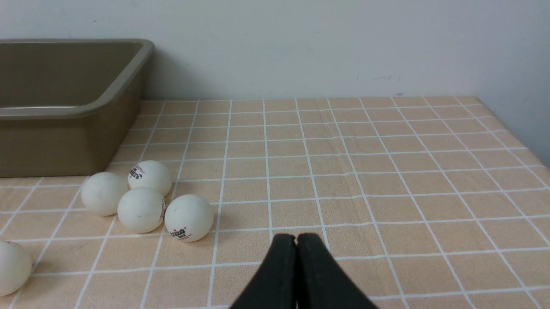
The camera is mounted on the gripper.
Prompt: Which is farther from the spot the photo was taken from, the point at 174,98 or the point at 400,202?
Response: The point at 174,98.

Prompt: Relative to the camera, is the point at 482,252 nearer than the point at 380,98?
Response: Yes.

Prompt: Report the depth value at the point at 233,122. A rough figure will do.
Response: 21 inches.

